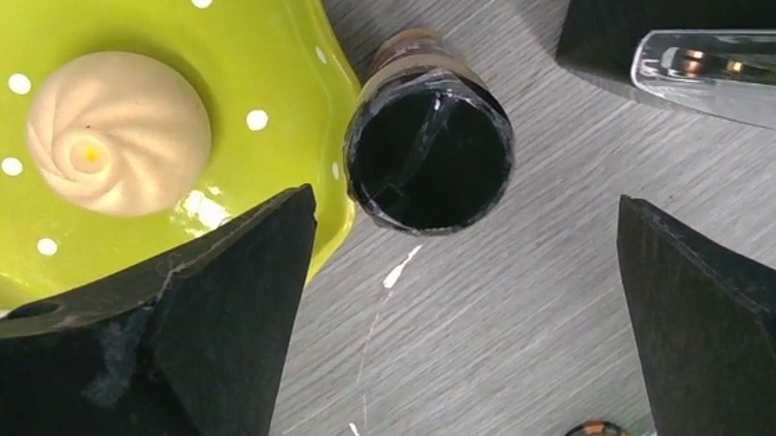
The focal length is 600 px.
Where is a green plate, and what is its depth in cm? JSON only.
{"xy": [50, 14], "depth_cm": 21.6}
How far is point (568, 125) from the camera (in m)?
0.25
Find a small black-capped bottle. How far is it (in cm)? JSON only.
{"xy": [428, 153], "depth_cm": 13.9}
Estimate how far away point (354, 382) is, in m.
0.28
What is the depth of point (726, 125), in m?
0.26
